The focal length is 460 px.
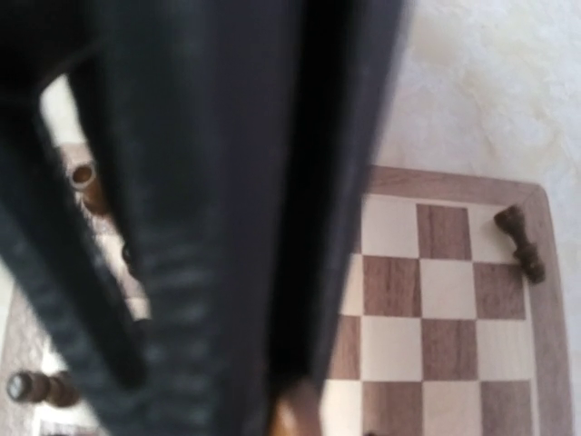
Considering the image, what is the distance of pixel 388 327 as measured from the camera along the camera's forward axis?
0.711ft

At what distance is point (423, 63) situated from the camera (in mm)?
313

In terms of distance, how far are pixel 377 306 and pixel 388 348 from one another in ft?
0.068

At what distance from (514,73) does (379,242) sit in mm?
193

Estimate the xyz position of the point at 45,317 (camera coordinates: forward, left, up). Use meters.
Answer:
(0.052, 0.029, -0.012)

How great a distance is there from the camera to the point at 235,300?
0.042 m

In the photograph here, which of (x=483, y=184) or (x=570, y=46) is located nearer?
(x=483, y=184)

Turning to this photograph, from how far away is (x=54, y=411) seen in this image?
191 millimetres

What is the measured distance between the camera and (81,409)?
0.193 metres

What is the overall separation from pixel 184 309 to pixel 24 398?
0.502 ft

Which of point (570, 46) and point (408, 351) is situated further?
point (570, 46)

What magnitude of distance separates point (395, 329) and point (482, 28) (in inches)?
10.04

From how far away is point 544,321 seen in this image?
224 millimetres

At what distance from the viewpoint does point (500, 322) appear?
0.222 meters

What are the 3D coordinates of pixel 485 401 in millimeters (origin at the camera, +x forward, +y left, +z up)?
(206, -97, -89)

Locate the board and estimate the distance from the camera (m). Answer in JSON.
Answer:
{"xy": [454, 301], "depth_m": 0.224}

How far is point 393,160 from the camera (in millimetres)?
281

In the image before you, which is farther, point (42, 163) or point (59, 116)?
point (59, 116)
